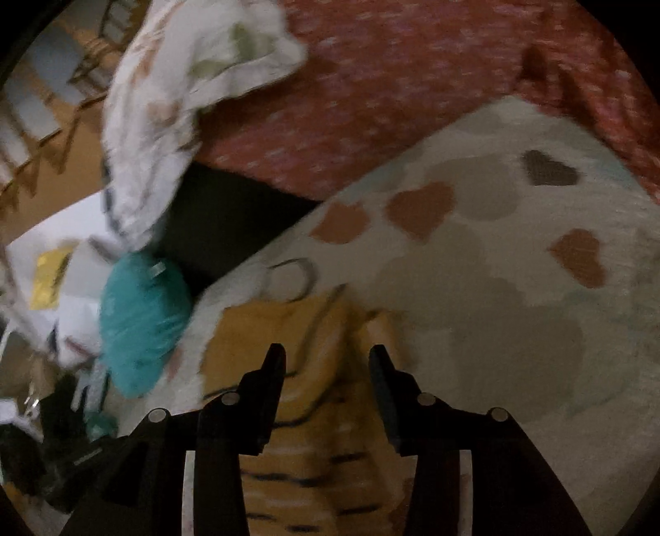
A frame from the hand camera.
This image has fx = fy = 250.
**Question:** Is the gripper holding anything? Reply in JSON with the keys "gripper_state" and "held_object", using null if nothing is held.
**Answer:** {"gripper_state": "open", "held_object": null}

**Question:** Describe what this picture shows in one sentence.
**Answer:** A dim, tilted view past two black gripper fingers shows a yellow cloth with dark stripes lying on a heart-patterned cover, with red patterned fabric, a white cloth, a teal bundle and a wooden railing around it.

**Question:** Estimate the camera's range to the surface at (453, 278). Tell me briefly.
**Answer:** 20.7cm or so.

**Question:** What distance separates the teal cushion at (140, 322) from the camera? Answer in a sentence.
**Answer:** I'd estimate 43.8cm.

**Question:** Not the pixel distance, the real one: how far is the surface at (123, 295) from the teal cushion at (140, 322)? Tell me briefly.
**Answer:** Just about 7.3cm.

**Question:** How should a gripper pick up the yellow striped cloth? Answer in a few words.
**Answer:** Pinch a raised fold, lift gently.

